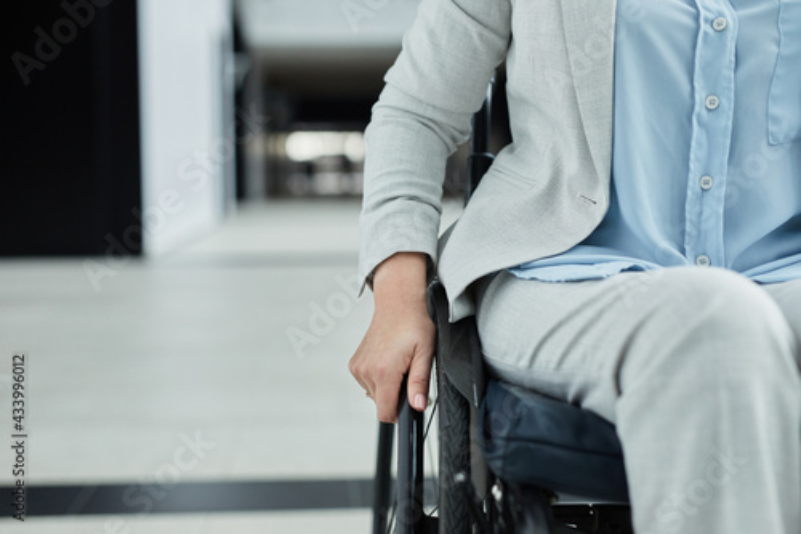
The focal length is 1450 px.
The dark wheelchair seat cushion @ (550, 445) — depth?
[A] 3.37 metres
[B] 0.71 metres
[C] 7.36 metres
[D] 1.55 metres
D
